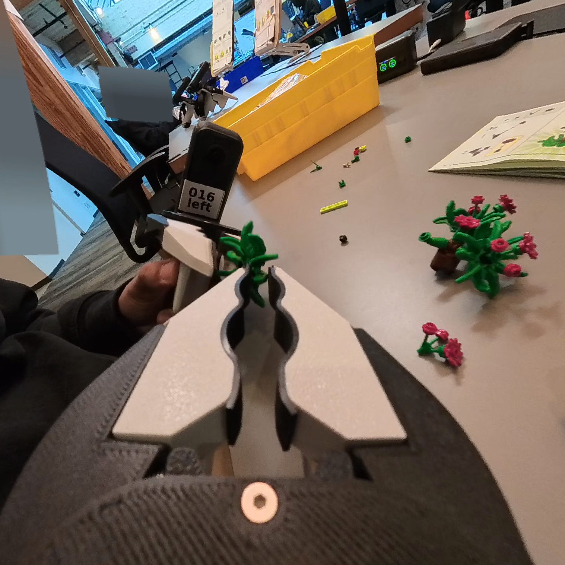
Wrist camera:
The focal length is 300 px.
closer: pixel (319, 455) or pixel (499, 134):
Pixel (319, 455)
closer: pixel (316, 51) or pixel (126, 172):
Pixel (316, 51)
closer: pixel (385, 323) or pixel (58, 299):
Pixel (385, 323)
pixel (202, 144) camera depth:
26.0 cm
